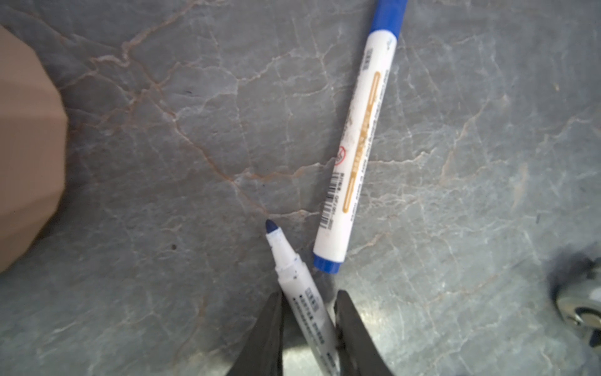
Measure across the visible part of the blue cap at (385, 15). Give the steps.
Physical size ≈ 1.3 cm
Edges: (375, 13), (402, 19)
Apparent size = √((402 - 375)² + (19 - 13)²) = 28 px
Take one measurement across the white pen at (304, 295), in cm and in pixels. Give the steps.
Physical size ≈ 1.3 cm
Edges: (289, 303), (317, 290)
Apparent size = √((317 - 289)² + (303 - 290)²) = 31 px
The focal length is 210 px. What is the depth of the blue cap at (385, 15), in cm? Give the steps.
Distance from the camera = focal length · physical size / apparent size = 210 · 1.3 / 28 = 9.8 cm
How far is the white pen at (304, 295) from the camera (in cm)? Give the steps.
Distance from the camera = focal length · physical size / apparent size = 210 · 1.3 / 31 = 8.8 cm
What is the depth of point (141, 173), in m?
0.089
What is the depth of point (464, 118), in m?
0.115
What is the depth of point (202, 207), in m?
0.093
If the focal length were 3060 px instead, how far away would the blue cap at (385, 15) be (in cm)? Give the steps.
Distance from the camera = focal length · physical size / apparent size = 3060 · 1.3 / 28 = 142.1 cm
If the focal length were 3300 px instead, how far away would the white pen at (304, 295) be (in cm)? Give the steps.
Distance from the camera = focal length · physical size / apparent size = 3300 · 1.3 / 31 = 138.4 cm
